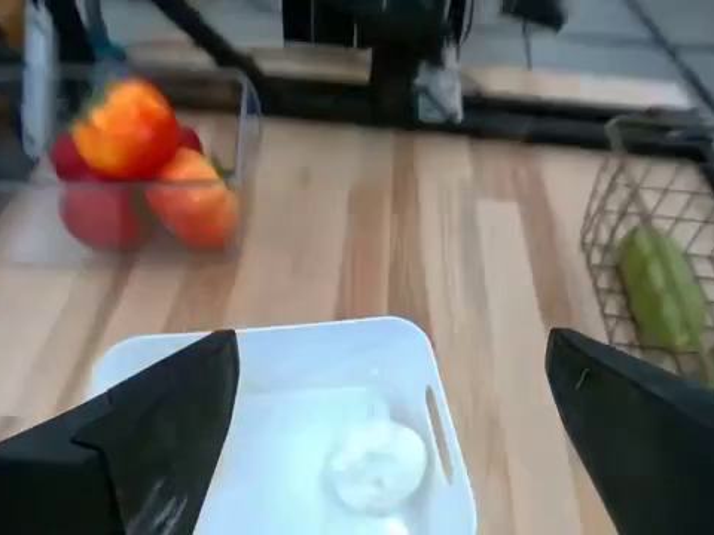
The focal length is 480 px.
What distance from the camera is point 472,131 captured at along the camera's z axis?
0.583 metres

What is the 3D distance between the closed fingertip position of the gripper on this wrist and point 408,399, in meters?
0.216

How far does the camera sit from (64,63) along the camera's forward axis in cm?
50.7

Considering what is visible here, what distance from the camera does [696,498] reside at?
0.066m

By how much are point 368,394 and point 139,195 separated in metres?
0.240

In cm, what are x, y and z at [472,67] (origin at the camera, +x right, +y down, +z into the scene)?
(16.8, -29.2, 70.1)

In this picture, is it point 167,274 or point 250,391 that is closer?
point 250,391

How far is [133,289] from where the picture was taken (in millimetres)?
399

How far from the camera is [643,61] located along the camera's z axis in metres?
2.896

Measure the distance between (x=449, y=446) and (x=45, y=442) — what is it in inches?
9.36

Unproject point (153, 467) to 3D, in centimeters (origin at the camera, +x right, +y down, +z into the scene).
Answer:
(-3.0, 2.9, 6.9)

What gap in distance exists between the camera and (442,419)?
0.907 ft

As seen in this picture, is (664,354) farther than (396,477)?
Yes

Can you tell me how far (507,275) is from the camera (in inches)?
17.32

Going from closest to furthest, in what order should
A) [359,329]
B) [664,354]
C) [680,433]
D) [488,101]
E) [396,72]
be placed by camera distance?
1. [680,433]
2. [359,329]
3. [664,354]
4. [396,72]
5. [488,101]

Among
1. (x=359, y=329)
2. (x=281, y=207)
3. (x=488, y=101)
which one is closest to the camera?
(x=359, y=329)

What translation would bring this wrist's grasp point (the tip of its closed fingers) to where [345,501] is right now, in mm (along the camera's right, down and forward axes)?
(-15, 115, 164)

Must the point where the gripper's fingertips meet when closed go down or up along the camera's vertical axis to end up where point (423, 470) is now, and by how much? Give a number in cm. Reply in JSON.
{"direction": "down", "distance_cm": 9.7}

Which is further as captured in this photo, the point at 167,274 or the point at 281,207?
the point at 281,207

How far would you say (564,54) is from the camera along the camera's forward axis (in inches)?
113.51

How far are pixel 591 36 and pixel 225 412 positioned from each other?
366.9cm

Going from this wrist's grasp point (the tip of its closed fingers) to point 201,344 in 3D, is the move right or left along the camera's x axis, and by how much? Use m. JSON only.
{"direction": "left", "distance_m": 0.040}

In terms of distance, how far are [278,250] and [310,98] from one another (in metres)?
0.233

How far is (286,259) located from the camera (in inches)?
17.04

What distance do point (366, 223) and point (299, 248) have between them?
0.073 meters

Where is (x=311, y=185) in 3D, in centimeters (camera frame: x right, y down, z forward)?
(-4.7, -8.6, 49.8)

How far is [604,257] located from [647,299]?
0.069 metres
